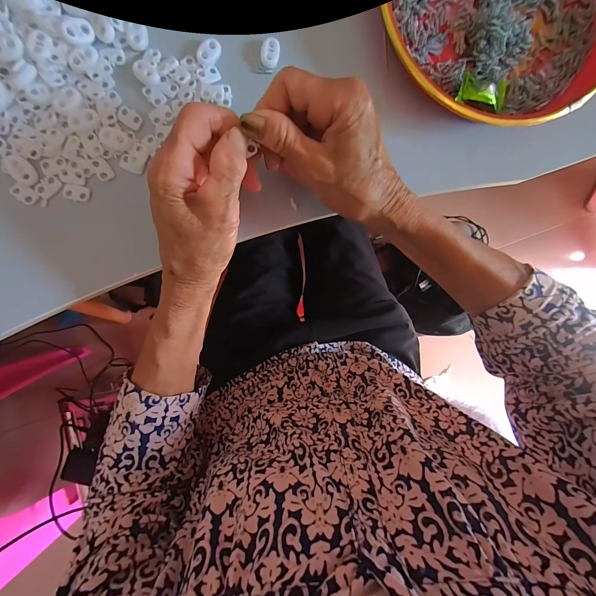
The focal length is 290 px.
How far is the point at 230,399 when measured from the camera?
1.160ft

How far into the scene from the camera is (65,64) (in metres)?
0.217

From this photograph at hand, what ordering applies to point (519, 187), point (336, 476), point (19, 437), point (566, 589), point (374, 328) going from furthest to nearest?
1. point (519, 187)
2. point (19, 437)
3. point (374, 328)
4. point (336, 476)
5. point (566, 589)

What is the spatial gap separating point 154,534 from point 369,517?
0.168 metres

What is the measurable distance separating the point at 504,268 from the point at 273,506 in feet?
0.765

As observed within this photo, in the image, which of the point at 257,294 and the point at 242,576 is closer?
the point at 242,576

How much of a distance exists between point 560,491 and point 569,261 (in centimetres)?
147.9

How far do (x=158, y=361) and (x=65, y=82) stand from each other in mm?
223

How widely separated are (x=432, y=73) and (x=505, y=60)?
0.067 meters

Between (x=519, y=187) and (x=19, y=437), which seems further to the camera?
(x=519, y=187)

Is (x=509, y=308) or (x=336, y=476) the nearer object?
(x=336, y=476)

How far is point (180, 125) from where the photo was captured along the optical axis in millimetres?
171

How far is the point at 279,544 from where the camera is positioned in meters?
0.162

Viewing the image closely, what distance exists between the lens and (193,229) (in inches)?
7.14

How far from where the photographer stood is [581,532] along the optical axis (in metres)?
0.161

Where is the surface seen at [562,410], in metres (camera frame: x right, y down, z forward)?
(0.196, 0.083, 0.215)

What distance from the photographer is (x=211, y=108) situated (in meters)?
0.177

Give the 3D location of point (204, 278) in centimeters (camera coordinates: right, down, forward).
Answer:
(-6.5, -1.4, 20.1)

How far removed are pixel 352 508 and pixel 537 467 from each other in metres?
0.135

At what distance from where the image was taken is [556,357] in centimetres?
22.1

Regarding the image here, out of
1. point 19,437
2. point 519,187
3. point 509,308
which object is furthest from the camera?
point 519,187

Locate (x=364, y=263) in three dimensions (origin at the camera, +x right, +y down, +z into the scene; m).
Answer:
(0.110, -0.057, 0.483)

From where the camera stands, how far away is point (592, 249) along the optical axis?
3.912 feet
